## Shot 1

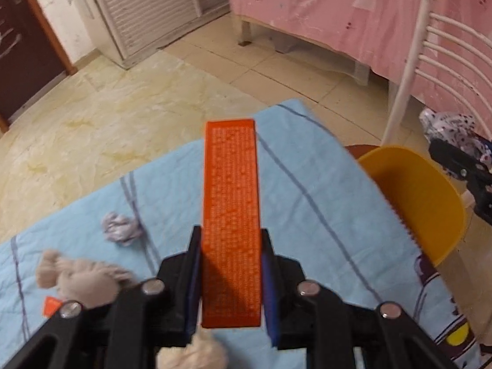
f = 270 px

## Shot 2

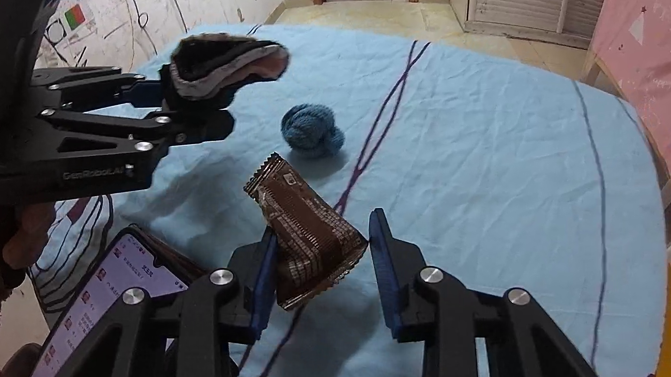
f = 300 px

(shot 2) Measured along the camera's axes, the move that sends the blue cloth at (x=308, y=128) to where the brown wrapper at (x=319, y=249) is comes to 8 millimeters to the right, 49 millimeters down and 74 millimeters back.
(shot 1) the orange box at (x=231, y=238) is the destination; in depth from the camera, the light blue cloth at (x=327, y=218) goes closer
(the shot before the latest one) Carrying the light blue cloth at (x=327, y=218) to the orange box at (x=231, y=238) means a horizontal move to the left in the frame.
